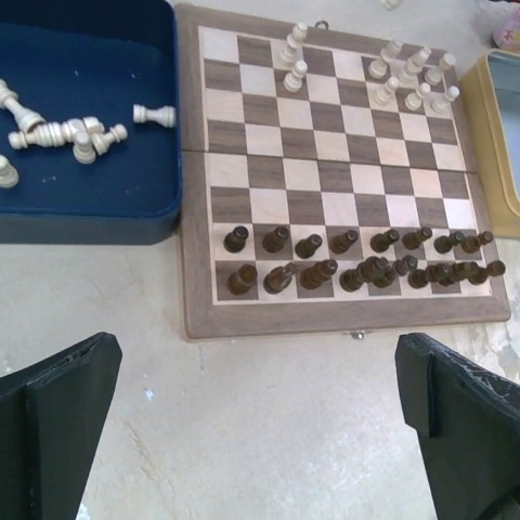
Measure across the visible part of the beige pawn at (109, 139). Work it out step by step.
Real span: about 2.7 cm
Edges: (94, 146), (127, 132)
Span in the image = sqrt((127 - 94)^2 + (146 - 132)^2) = 36 px
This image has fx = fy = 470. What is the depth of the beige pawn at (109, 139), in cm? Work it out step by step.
Distance = focal length * real span / span in the image = 470 * 2.7 / 36 = 35.2 cm
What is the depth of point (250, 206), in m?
0.363
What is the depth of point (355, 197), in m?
0.397
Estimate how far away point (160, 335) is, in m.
0.338
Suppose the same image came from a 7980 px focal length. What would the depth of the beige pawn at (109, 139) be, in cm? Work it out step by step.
Distance = focal length * real span / span in the image = 7980 * 2.7 / 36 = 598.5 cm
